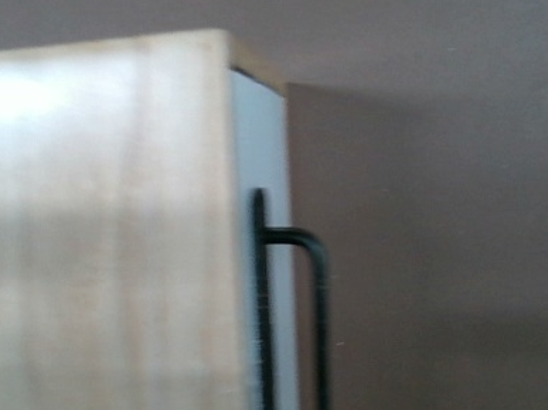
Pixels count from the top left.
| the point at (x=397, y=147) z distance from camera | 16 inches |
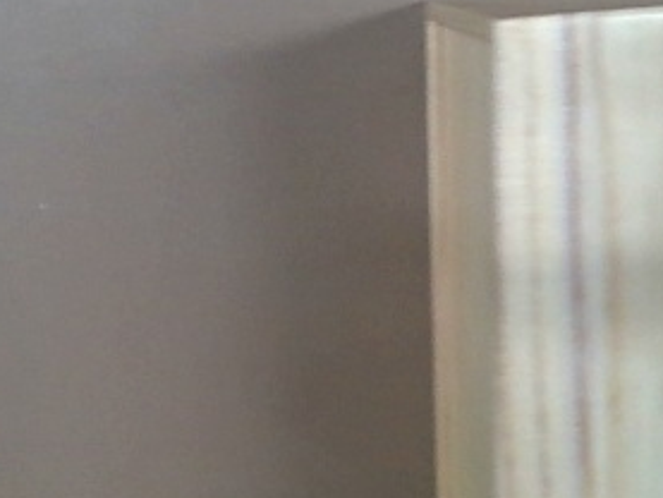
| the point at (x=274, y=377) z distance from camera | 25 inches |
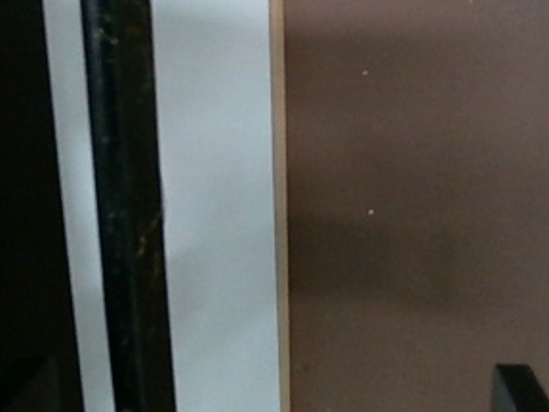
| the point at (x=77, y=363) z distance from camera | 7 inches |
